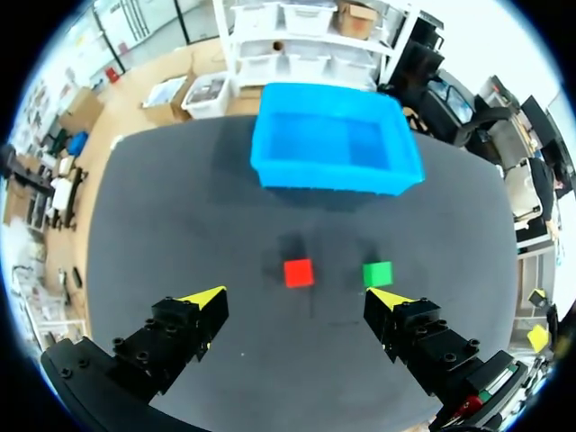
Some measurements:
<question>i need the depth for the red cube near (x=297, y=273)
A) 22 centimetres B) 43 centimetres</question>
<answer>A</answer>
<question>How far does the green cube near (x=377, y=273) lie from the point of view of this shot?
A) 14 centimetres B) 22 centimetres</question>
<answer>B</answer>
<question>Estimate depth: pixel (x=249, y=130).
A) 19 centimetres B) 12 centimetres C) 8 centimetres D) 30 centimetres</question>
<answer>D</answer>
